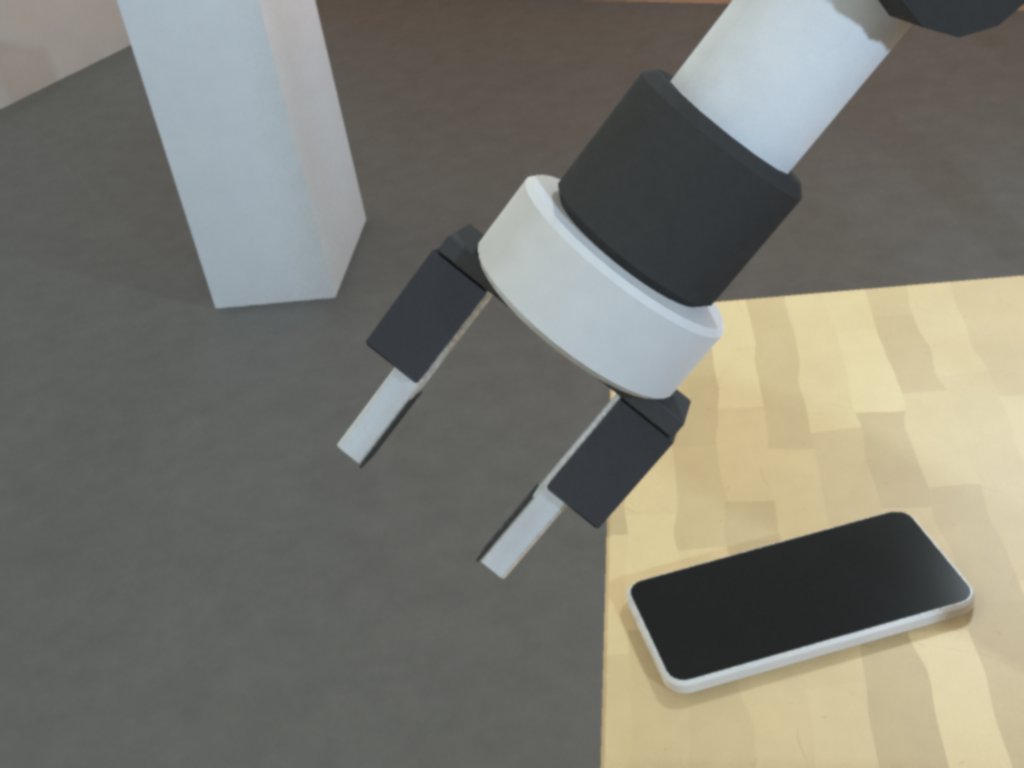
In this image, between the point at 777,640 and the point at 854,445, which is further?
the point at 854,445

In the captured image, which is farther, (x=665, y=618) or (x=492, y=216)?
(x=492, y=216)

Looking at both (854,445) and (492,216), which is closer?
(854,445)

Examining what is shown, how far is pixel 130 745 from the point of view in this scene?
5.208 feet

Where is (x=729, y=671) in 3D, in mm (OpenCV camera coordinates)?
(101, 134, 577)

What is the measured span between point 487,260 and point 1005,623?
372mm

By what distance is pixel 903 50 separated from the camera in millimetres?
3195

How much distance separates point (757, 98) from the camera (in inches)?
12.46

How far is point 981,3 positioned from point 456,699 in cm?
137.2

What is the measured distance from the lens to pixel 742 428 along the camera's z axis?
744 mm

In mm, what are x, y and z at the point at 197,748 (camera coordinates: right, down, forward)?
(-396, 459, 1566)

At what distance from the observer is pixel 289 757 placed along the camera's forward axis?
1532mm

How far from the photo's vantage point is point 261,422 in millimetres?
2175

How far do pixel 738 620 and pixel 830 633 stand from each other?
1.72 inches

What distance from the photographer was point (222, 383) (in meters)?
2.305

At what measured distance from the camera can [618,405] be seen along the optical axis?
35.6cm

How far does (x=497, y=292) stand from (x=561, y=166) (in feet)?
8.567

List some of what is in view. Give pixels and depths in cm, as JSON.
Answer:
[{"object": "phone", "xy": [795, 600], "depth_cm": 60.8}]
